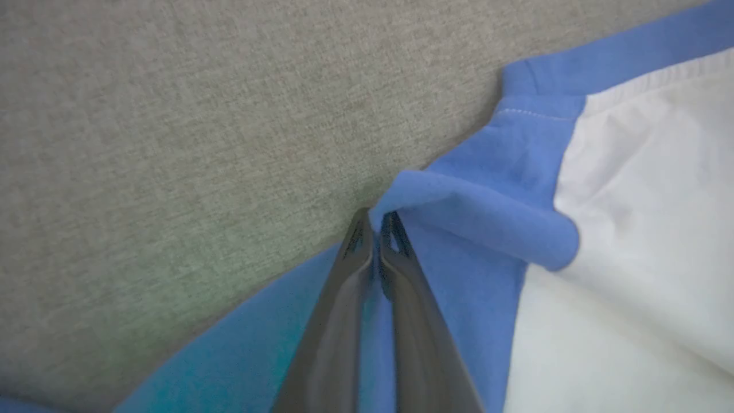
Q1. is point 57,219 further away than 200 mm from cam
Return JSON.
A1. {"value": false}

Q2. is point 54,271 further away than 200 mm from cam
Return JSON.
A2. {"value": false}

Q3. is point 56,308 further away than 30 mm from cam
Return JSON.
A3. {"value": true}

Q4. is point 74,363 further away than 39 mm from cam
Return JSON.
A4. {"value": true}

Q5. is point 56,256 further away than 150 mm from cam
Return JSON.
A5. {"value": false}

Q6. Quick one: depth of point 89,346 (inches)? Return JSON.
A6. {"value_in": 3.2}

